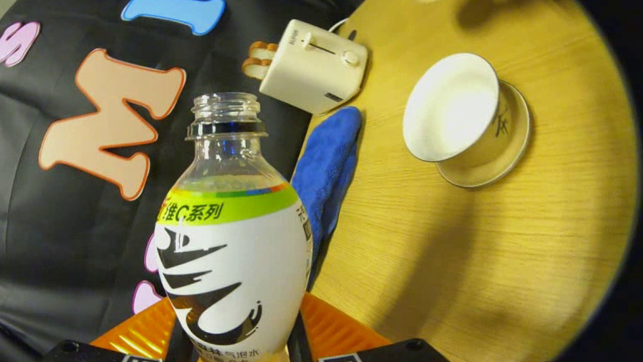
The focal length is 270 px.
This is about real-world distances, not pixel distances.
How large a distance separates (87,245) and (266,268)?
0.69m

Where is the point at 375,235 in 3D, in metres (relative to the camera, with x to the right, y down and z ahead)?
(0.067, 0.073, 0.312)

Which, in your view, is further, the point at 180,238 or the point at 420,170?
the point at 420,170

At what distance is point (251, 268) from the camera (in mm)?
75

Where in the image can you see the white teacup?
[454, 106]

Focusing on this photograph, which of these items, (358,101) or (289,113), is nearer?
(358,101)

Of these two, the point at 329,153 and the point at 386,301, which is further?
the point at 329,153

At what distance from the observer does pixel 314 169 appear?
449 mm

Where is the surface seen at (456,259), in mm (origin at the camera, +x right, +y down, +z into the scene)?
(118, 72, 196)

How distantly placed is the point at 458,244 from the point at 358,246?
15.1 centimetres

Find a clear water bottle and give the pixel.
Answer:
(233, 256)

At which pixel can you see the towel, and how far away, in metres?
(329, 168), 0.403 metres

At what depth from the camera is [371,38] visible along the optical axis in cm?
50.3

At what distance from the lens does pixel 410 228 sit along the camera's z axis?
264 millimetres

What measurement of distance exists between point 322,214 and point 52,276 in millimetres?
753

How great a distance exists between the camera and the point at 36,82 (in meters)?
0.35

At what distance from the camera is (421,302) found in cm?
20.4

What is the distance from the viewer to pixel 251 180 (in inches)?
3.43

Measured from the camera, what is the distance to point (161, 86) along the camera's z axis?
0.52 meters

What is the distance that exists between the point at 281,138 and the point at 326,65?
0.956 feet
